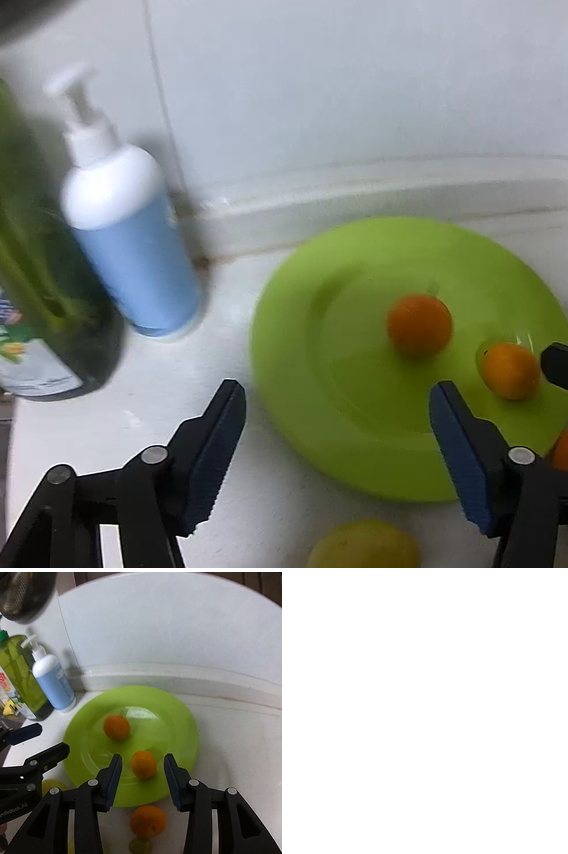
### Report the depth difference of pixel <391, 76> with respect to the blue pump bottle at <129, 245>. Reply in plain English.
Relative to the blue pump bottle at <129, 245>, pixel <391, 76> is further back by 4.0 cm.

### Report the depth difference of the green plate at <341, 388> with respect to pixel <294, 481>. Reply in plain English.
Relative to pixel <294, 481>, the green plate at <341, 388> is further back by 2.8 cm.

### Report the depth difference of pixel <335, 354> with respect to pixel <75, 74>. Reply in plain English.
Relative to pixel <75, 74>, pixel <335, 354> is further back by 9.9 cm.

### Can you measure the blue pump bottle at <129, 245> to pixel <558, 316>? Reply in plain English.
Going straight from the blue pump bottle at <129, 245> to pixel <558, 316> covers 28.0 cm.

### Give me the range from the camera to pixel <269, 20>. Reply in plain English.
Pixel <269, 20> has a depth from the camera of 18.0 cm.

### Quick one: depth of pixel <558, 316>? Reply in plain English.
Pixel <558, 316> appears at a camera distance of 19.4 cm.

